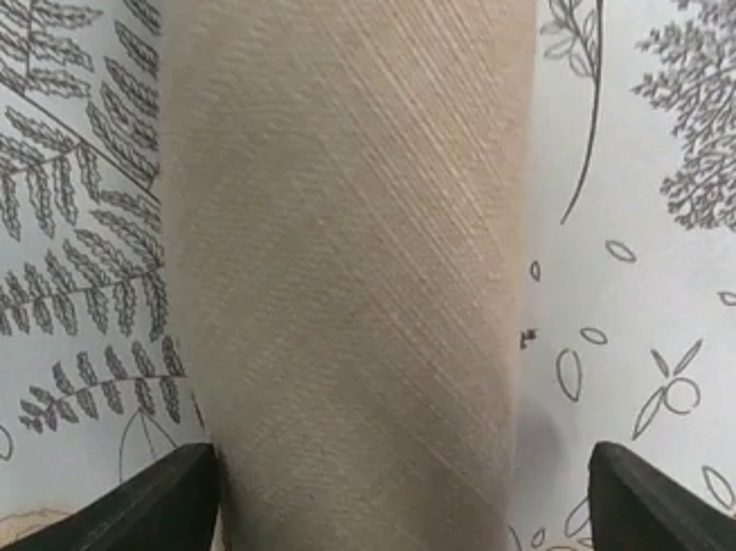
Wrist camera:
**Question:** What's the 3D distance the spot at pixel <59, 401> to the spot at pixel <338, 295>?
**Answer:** approx 7.4 cm

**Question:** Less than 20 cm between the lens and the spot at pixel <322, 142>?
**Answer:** yep

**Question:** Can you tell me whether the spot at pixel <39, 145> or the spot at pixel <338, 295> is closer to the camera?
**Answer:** The spot at pixel <338, 295> sits closer.

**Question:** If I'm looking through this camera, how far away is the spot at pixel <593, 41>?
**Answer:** The depth is 14.3 cm.

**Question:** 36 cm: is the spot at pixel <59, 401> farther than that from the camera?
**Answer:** nope

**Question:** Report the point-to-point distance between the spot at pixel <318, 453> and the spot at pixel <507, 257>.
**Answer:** Roughly 3.7 cm in a straight line.

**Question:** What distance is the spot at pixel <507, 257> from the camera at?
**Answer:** Estimated at 12.1 cm.

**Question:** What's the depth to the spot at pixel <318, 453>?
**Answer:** 12.2 cm from the camera.

